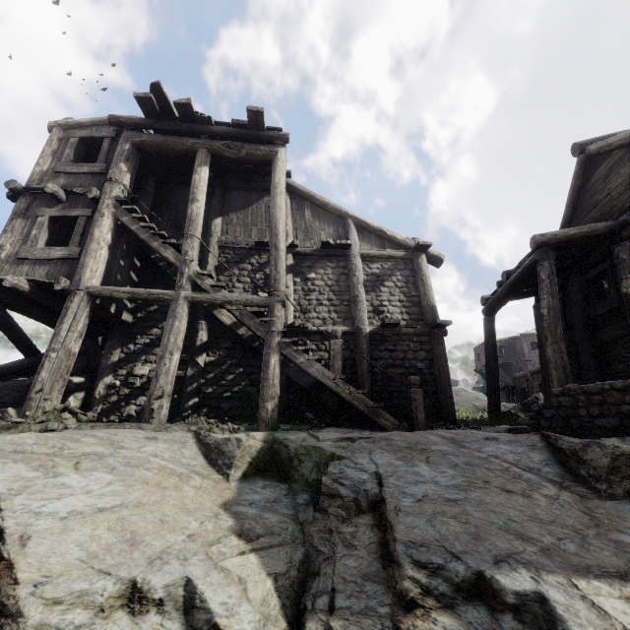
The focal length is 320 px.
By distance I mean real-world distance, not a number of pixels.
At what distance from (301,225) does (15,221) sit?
7.99 m

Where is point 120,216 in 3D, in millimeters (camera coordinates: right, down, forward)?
(-5188, -2640, 8406)

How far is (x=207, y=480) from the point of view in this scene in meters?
4.47

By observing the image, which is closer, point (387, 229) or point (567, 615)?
point (567, 615)

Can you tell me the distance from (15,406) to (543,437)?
1109 cm

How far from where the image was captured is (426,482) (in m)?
4.01

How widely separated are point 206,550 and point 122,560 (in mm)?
761

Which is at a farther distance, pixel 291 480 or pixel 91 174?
pixel 91 174

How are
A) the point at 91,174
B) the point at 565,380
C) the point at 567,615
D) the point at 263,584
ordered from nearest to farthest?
the point at 567,615 → the point at 263,584 → the point at 565,380 → the point at 91,174

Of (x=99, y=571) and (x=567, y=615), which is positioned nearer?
(x=567, y=615)

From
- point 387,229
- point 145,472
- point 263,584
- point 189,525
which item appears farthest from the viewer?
point 387,229

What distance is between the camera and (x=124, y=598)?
2.66m

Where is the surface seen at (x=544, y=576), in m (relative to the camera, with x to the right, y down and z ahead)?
(1.98, 2.25, 2.72)

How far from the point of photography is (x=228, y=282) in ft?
33.9

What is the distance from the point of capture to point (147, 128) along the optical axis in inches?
370

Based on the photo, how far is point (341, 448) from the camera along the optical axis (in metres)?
5.05

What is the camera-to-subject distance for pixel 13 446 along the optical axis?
12.0 ft

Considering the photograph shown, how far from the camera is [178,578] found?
2809mm

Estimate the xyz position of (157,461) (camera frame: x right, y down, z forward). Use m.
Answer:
(-2.18, 2.02, 4.35)

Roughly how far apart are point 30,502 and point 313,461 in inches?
133

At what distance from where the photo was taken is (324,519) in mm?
4188

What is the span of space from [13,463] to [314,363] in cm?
517

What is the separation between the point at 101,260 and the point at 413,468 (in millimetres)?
8367
